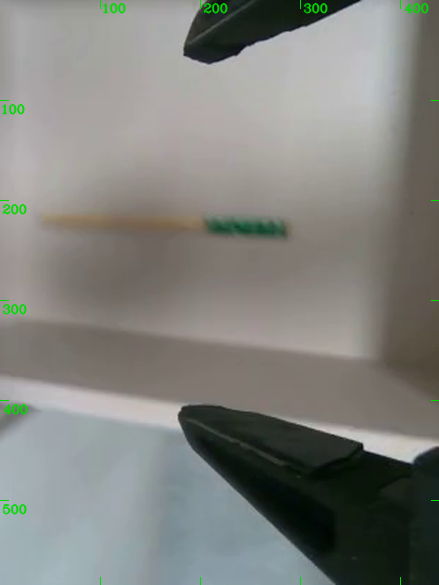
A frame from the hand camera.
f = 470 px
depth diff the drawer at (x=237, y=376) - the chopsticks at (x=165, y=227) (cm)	-7.7
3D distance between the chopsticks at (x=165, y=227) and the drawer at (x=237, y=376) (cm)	16.6
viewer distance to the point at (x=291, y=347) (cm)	44.9
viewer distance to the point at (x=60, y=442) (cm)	39.1
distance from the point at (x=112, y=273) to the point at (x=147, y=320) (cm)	6.0
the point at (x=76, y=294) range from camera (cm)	47.0
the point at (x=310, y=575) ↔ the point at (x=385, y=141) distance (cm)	82.3
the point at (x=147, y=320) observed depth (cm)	46.2
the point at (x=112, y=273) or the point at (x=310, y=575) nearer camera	point at (x=112, y=273)
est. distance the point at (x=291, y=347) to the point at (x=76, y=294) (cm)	22.0
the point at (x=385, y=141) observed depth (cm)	41.2
